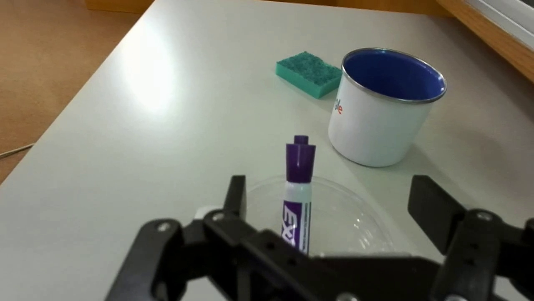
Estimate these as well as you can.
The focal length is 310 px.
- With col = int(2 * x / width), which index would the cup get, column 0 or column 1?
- column 1
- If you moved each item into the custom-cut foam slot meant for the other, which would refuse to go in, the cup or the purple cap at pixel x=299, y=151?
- the cup
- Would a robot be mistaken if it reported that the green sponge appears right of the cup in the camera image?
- yes
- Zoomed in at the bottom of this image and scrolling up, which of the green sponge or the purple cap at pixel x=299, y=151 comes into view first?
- the purple cap
